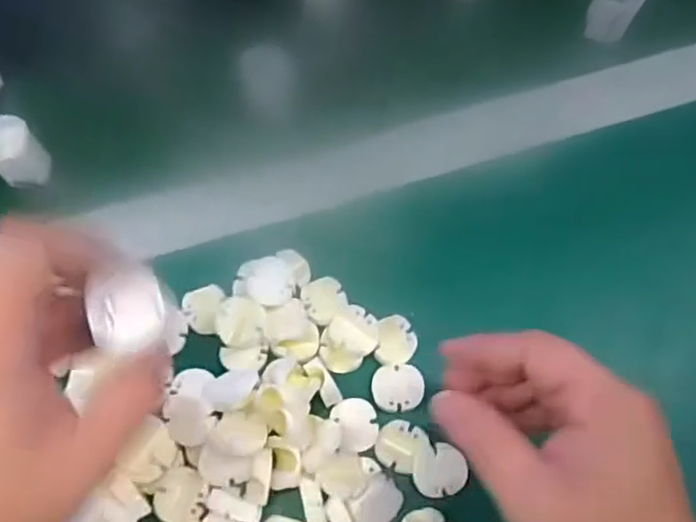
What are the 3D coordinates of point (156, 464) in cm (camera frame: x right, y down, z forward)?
(-9.8, 10.5, 32.3)

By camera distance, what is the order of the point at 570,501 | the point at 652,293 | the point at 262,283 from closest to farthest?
the point at 570,501
the point at 262,283
the point at 652,293

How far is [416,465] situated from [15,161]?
29.9 cm

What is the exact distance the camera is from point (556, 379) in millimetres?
256

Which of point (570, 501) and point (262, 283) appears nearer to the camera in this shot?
point (570, 501)

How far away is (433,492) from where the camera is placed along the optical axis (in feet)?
1.067

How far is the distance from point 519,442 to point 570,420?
0.078 feet

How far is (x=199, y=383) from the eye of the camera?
13.42 inches

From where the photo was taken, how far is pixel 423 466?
331 millimetres

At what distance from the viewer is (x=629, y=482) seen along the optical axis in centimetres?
23.7

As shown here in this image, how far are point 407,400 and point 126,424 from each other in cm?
16.2

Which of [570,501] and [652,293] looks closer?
[570,501]

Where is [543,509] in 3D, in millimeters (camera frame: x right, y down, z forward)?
(77, 99, 250)

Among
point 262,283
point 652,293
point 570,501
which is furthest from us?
point 652,293

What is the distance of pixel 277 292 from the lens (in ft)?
1.148

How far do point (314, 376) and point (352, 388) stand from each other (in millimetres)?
26

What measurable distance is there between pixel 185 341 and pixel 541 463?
201 mm

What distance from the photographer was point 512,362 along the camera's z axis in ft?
0.889

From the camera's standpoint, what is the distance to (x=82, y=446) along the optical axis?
0.215 metres

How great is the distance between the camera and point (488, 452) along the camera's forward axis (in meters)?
0.267

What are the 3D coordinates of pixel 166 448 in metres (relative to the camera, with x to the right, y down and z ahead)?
(-0.093, 0.098, 0.326)
